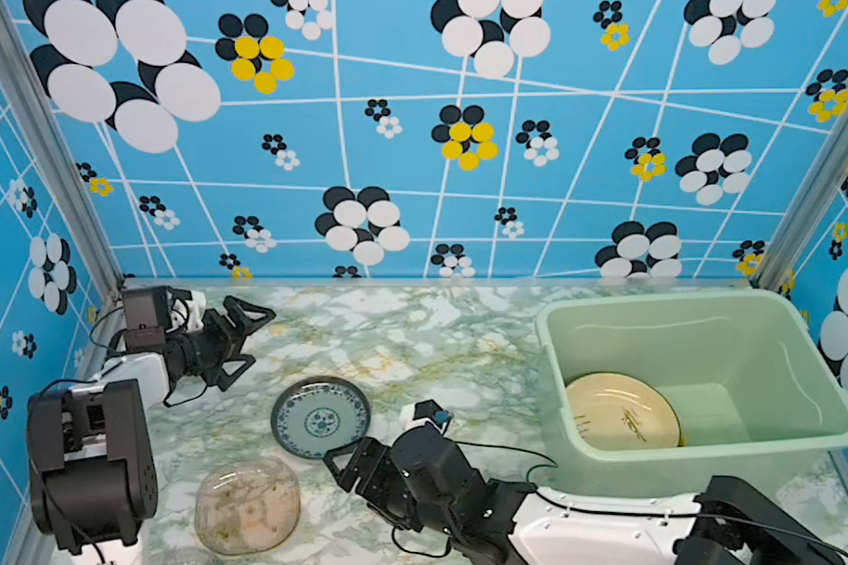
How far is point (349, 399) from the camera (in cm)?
106.4
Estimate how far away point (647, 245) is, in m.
1.21
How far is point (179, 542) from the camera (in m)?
0.93
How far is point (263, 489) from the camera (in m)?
0.97
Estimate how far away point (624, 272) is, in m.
1.26
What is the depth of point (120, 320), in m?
1.21
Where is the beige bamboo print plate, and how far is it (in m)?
(611, 409), 1.013 m
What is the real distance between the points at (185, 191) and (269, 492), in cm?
51.1
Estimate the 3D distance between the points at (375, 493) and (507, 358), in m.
0.43
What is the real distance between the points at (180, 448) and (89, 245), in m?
0.42
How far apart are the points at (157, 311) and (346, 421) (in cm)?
32.5
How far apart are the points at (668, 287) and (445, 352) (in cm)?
44.0
